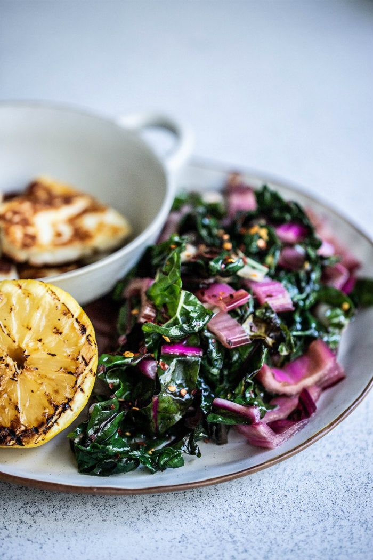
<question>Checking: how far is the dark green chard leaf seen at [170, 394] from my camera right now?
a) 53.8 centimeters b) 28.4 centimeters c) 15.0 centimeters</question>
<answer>b) 28.4 centimeters</answer>
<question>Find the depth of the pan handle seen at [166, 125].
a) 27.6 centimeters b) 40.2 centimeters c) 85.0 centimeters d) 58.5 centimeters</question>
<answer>b) 40.2 centimeters</answer>
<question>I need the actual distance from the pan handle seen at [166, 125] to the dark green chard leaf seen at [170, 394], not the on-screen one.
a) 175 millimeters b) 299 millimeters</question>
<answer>a) 175 millimeters</answer>
